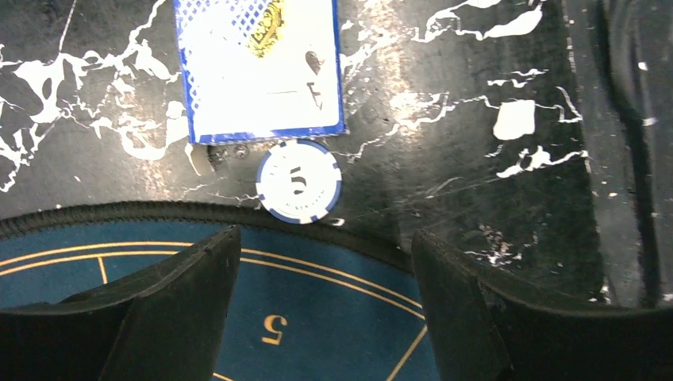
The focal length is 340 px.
### distance from the surface at (107, 209) to the surface at (159, 23)? (Unit: m)
The actual distance between the surface at (107, 209) and the surface at (159, 23) is close to 0.091m.

### Depth reading at the surface at (107, 209)? (Unit: m)
Looking through the camera, the surface at (107, 209) is about 0.164m away.

### Who's farther from the camera here, the surface at (181, 129) or the surface at (105, 342)?
Of the surface at (181, 129) and the surface at (105, 342), the more remote from the camera is the surface at (181, 129).

### Say whether the surface at (138, 302) is located less than 0.039m from the camera that shot this.
no

### distance camera the surface at (262, 60)
(Unit: m)
The camera is separated from the surface at (262, 60) by 0.138m.

### Depth reading at the surface at (159, 23)? (Unit: m)
The camera is separated from the surface at (159, 23) by 0.154m.

